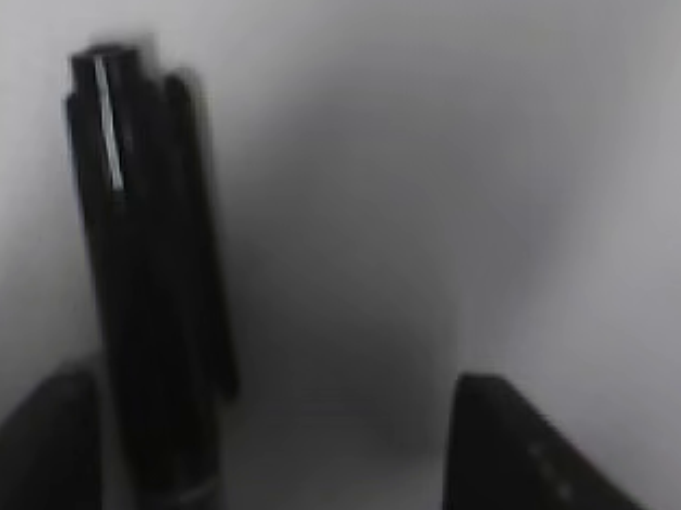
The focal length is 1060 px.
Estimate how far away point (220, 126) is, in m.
0.119
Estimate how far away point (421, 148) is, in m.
0.121
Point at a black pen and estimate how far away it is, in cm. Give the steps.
Location: (131, 120)
Edges: (113, 395), (235, 376)
Apparent size = √((235 - 113)² + (395 - 376)²) = 123 px
Physical size ≈ 1.4 cm
Depth = focal length × physical size / apparent size = 1060 × 1.4 / 123 = 12.1 cm
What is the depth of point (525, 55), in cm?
11.9
